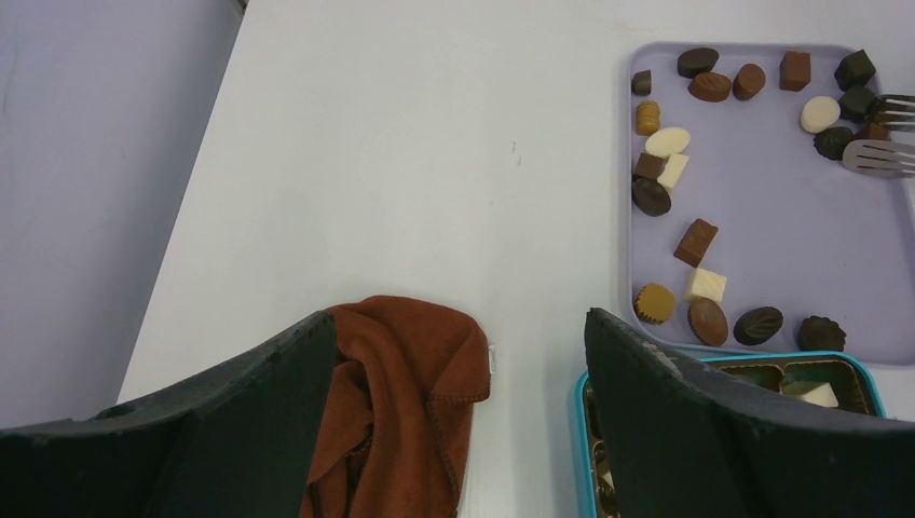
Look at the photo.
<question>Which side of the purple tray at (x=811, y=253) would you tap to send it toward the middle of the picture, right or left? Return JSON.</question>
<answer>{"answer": "right"}</answer>
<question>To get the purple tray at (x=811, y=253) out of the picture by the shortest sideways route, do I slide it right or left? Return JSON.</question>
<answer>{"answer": "right"}</answer>
